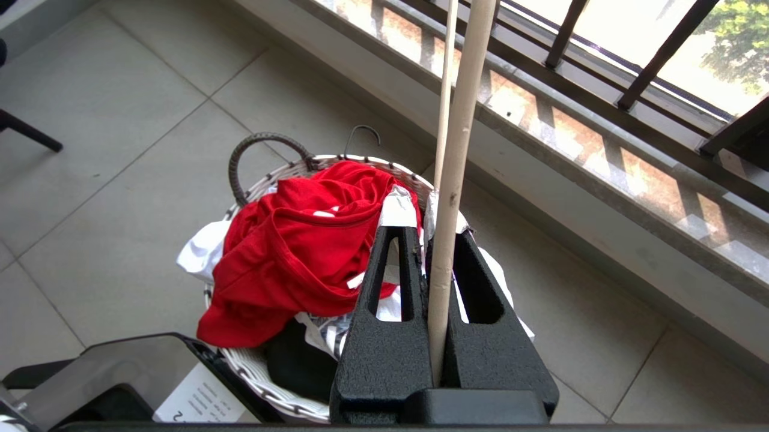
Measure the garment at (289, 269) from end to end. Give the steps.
True size ≈ 25.3 cm
Edges: (259, 344), (333, 165)
Size in pixels = sqrt((333 - 259)^2 + (344 - 165)^2) = 194 px
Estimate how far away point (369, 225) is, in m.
0.468
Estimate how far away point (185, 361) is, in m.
0.562
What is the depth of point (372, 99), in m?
0.961
